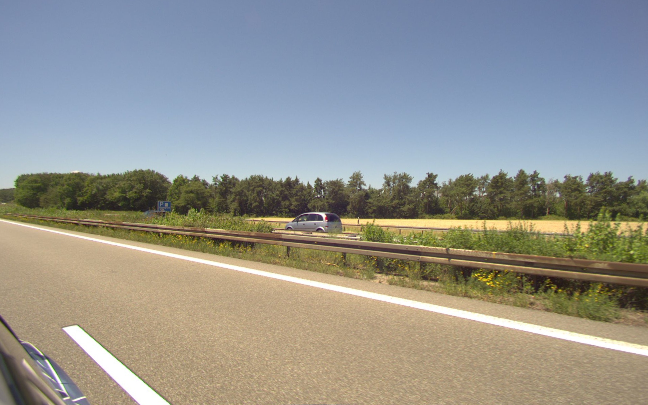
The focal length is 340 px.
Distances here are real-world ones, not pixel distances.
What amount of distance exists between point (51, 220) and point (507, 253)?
3368cm

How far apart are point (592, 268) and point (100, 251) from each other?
1286cm

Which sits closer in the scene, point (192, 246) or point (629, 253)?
point (629, 253)

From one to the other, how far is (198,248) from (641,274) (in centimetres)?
1084

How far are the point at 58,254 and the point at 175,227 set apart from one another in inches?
147

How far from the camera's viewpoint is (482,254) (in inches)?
227

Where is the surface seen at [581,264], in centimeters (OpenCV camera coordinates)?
(382, 89, 490)

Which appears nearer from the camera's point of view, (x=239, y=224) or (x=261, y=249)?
(x=261, y=249)

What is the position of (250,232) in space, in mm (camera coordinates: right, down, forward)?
(-2053, 894, 10042)

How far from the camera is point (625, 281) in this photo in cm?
462

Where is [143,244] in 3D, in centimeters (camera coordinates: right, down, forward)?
(-697, 168, 1341)

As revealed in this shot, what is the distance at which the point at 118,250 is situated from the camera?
1165 centimetres

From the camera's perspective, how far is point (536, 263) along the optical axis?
5.33m

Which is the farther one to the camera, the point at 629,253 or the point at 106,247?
the point at 106,247

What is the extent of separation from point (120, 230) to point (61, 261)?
9.78m

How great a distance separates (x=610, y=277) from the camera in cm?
470

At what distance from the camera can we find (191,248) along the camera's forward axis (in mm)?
11315

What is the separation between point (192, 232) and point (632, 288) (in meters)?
11.9

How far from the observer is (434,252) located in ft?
20.9

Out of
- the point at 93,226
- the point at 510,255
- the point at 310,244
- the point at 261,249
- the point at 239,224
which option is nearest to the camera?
the point at 510,255

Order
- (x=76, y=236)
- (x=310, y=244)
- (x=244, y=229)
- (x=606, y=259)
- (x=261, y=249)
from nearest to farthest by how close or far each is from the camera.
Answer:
(x=606, y=259) → (x=310, y=244) → (x=244, y=229) → (x=261, y=249) → (x=76, y=236)

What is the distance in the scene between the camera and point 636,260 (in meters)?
4.72

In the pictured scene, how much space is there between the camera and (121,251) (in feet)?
37.6
